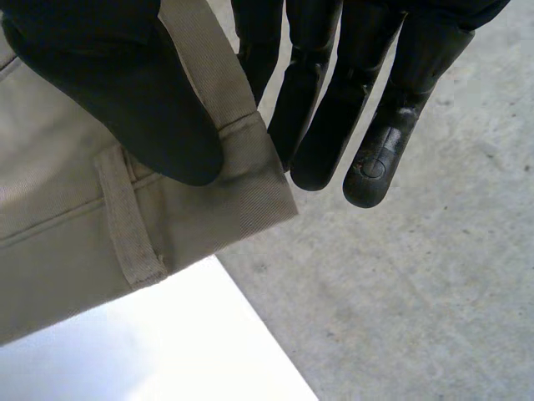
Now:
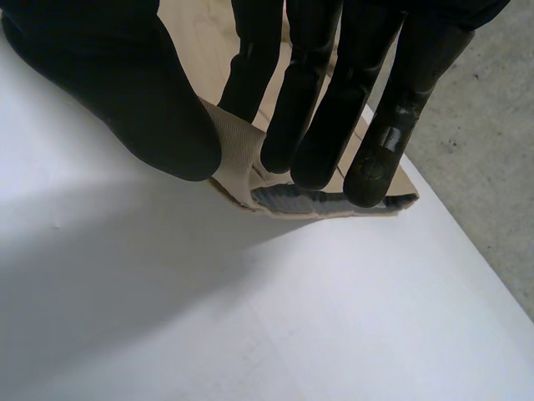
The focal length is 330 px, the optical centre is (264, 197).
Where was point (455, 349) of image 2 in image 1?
out of view
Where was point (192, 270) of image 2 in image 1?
out of view
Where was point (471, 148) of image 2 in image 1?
[274, 269]
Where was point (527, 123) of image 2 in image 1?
[307, 251]
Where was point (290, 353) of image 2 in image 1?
out of view
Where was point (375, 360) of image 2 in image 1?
out of view
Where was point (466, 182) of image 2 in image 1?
[273, 296]
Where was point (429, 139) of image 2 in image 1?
[244, 261]
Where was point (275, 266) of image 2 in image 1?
out of view
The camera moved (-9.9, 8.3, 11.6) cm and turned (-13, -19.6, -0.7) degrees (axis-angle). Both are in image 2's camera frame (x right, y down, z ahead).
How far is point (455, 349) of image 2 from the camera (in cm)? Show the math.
Match in image 1: out of view, so can't triangulate
Estimated depth ≈ 33.2 cm
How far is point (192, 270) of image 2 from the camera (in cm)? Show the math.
Match in image 1: out of view, so can't triangulate
Estimated depth ≈ 18.4 cm
